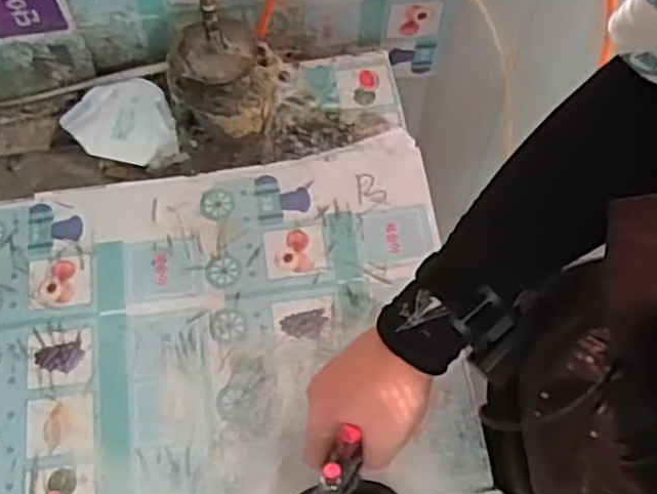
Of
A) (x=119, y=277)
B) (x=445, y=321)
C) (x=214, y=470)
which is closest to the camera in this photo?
(x=445, y=321)

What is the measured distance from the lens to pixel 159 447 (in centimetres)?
69.9

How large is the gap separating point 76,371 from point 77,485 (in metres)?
0.116

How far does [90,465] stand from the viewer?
691mm

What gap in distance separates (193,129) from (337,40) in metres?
0.223

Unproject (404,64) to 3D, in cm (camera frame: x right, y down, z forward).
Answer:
(10.4, -24.9, 97.0)

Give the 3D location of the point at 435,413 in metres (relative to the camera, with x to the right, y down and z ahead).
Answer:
(0.109, 0.170, 0.707)

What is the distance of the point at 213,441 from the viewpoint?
0.699 m

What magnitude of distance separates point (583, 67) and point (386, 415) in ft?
2.229

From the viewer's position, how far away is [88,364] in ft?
2.410

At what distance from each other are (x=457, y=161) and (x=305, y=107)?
314mm

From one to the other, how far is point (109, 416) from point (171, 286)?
0.152 m

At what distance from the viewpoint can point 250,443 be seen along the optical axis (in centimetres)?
69.8

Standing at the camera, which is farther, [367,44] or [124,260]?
[367,44]

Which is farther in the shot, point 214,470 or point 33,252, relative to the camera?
point 33,252

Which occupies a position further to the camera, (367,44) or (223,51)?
(367,44)

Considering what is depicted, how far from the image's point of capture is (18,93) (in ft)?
2.851

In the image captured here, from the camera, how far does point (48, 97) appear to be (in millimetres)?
867

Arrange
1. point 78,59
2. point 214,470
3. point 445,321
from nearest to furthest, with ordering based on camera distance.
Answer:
point 445,321, point 214,470, point 78,59

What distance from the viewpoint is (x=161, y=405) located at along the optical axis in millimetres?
718

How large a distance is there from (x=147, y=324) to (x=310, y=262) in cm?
18.9

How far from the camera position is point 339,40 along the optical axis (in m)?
0.906

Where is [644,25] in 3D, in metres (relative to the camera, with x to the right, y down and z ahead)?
(0.145, -0.102, 0.326)
